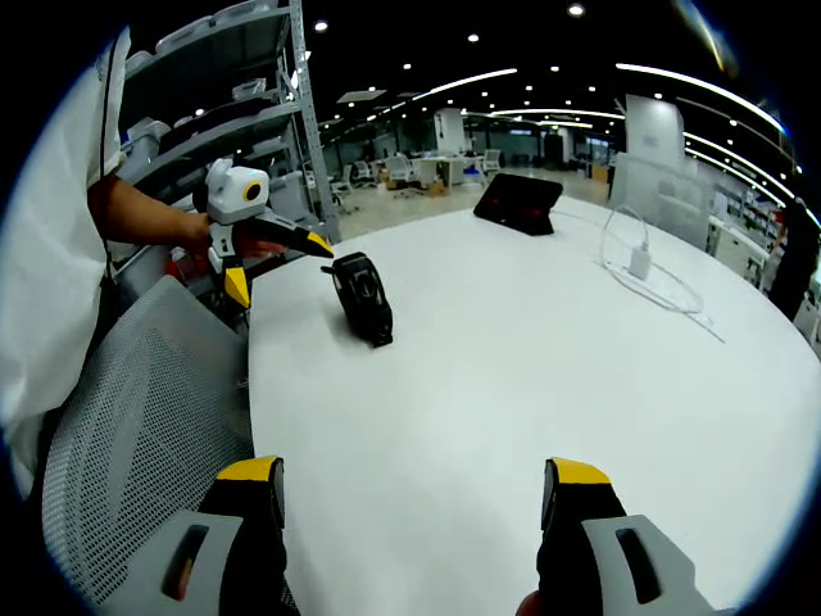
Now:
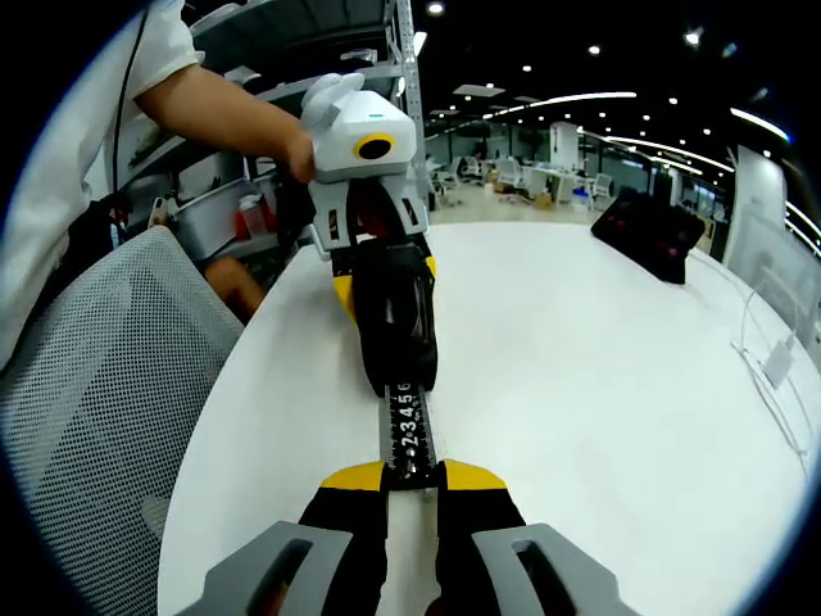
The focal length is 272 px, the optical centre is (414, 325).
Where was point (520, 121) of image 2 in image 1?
[403, 116]
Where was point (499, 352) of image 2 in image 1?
[422, 303]
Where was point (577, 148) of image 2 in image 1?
[463, 129]
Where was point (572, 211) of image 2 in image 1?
[465, 191]
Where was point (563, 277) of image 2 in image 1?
[453, 253]
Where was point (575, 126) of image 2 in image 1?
[458, 109]
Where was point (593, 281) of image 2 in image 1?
[475, 251]
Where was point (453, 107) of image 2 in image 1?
[337, 116]
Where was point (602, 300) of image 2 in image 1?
[481, 261]
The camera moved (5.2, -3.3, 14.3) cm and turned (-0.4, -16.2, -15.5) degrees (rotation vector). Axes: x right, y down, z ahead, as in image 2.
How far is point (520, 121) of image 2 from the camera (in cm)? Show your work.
Same point in image 1: (403, 116)
Lens distortion: too large to triangulate
Estimated depth ≈ 397.8 cm
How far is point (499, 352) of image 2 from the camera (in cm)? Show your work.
Same point in image 1: (422, 303)
Lens distortion: small
Corrected for the turn = (422, 303) rotated by (0.4, 16.2, 15.5) degrees = (507, 314)
Shift in y = 314 - 352 = -38 px
Pixels from centre = 314 - 325 = -11 px
Depth = (focal length × move down - pixels from centre × move ahead) / shift = (272 × (-3.3) - (-11) × 14.3) / (-38) = (-897.6 - (-157.3)) / (-38) = -740.3 / (-38) = 19.5 cm
